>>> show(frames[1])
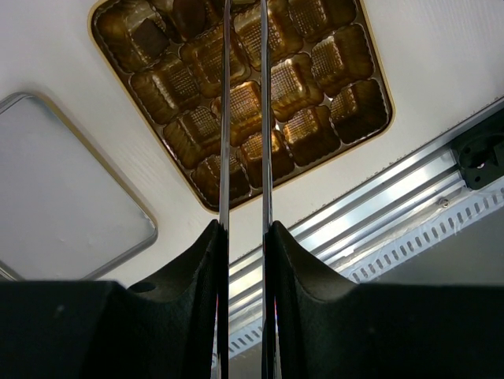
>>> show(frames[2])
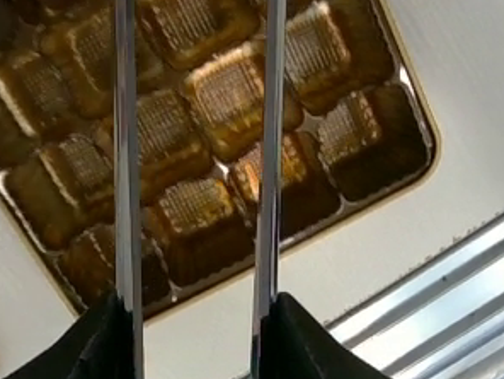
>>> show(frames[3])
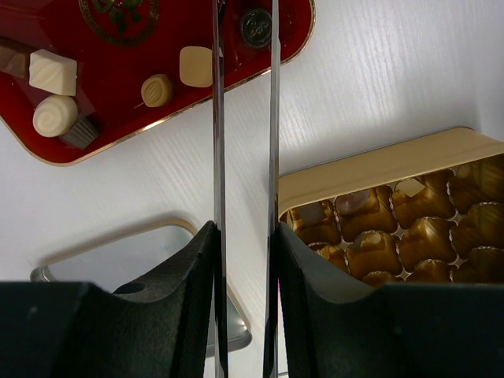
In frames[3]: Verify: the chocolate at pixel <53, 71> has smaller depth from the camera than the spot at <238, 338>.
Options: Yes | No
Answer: Yes
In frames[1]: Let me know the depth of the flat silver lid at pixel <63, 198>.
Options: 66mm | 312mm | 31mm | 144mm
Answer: 312mm
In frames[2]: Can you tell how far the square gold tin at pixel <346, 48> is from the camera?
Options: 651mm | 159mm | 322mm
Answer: 322mm
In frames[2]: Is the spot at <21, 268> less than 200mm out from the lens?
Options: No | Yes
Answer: No
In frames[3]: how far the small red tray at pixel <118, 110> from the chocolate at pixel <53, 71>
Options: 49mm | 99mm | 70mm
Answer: 49mm
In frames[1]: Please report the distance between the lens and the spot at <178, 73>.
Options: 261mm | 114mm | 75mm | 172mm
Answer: 261mm
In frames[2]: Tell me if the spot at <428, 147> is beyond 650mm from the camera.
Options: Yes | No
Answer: No
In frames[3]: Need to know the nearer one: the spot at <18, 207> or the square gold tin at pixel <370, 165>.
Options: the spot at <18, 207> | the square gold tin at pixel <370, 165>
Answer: the square gold tin at pixel <370, 165>
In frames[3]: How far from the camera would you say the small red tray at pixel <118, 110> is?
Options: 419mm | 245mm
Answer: 245mm
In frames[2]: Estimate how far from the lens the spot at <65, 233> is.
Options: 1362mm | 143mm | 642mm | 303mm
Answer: 303mm
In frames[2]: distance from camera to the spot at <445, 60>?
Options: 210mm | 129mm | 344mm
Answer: 344mm
